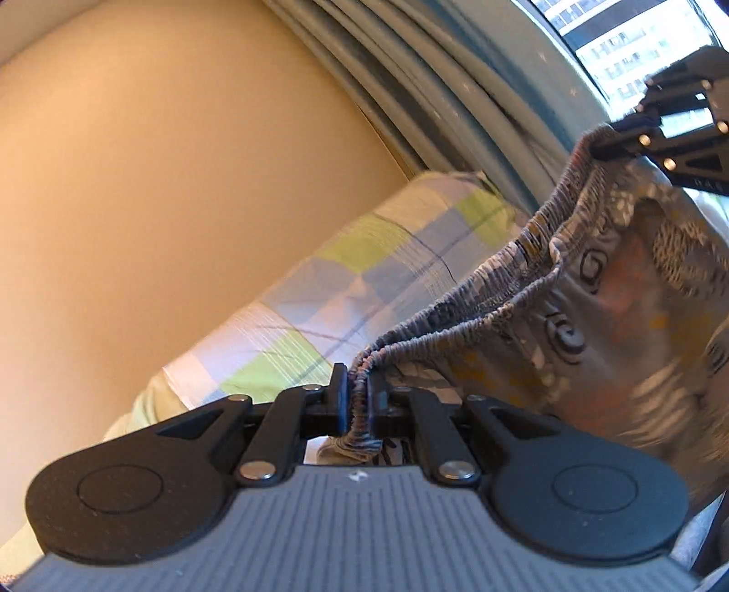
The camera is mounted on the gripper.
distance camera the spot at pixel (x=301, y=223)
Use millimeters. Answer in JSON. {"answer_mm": 872}
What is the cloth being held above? The patterned cloth is being held up above a bed with a pastel checked cover.
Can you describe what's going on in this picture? A tilted view of a room shows a black gripper pinching the edge of a dark patterned cloth, while another black gripper at the upper right holds it too. Behind it are a bed with a pastel checked cover, a plain beige wall and long grey curtains beside a bright window.
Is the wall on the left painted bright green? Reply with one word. No
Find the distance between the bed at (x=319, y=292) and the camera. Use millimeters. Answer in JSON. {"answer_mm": 632}
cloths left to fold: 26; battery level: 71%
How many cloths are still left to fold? There are 26 cloths left to fold.
